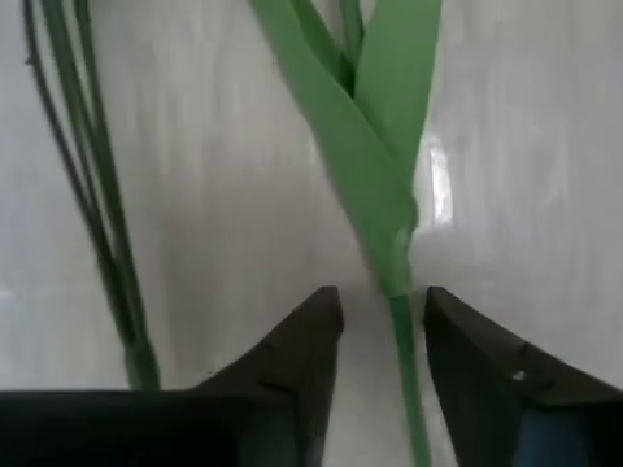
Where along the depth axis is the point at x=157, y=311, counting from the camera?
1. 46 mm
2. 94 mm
2
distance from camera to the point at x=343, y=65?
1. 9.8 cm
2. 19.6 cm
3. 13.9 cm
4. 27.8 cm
1
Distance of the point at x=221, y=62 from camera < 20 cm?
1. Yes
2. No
1
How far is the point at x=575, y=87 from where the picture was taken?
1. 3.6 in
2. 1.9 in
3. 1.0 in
1
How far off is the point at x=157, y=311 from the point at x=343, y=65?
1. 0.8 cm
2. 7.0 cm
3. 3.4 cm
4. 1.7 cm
2
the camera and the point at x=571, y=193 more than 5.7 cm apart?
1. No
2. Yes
2
